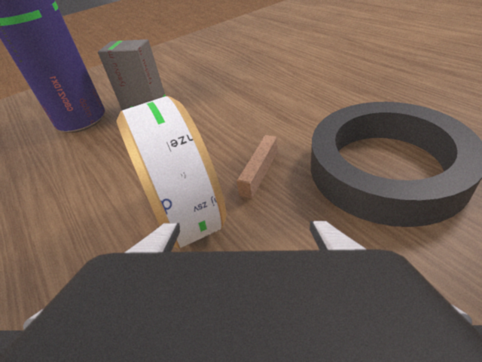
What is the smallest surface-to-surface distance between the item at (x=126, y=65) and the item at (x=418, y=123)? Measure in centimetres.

approximately 16.7 centimeters

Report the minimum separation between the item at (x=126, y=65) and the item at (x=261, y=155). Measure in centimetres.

approximately 13.0 centimeters

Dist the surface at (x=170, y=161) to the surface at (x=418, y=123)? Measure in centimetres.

approximately 19.0 centimeters

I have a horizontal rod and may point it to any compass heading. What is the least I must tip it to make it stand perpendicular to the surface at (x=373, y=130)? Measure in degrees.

approximately 0°

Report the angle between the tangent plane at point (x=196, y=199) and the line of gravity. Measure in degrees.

approximately 16°

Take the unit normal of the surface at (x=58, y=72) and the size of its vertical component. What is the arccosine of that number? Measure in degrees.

approximately 90°

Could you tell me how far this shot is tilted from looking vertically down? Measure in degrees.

approximately 47°

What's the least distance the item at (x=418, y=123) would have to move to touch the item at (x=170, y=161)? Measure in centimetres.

approximately 7.2 centimeters

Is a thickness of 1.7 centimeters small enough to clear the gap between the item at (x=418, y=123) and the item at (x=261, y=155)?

yes

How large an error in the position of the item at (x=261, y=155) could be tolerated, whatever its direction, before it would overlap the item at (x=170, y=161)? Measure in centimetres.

approximately 2.2 centimeters

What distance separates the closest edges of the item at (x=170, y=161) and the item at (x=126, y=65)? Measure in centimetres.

approximately 10.7 centimeters

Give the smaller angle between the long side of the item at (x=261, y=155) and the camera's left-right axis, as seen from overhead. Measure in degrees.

approximately 66°

